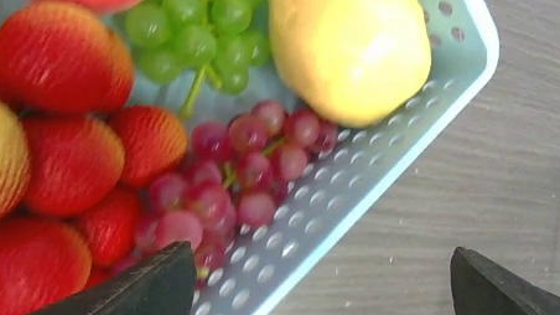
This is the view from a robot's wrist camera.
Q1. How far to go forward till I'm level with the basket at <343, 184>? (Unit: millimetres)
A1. 68 mm

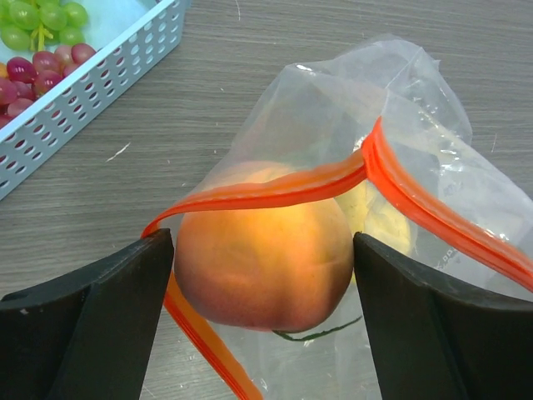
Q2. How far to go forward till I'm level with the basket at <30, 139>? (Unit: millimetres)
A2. 87 mm

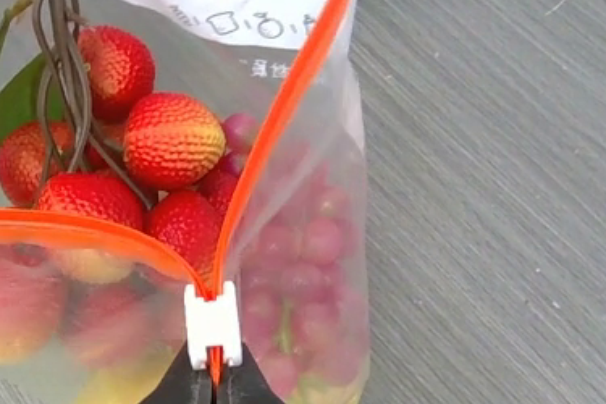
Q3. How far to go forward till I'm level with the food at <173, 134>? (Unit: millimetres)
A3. 103 mm

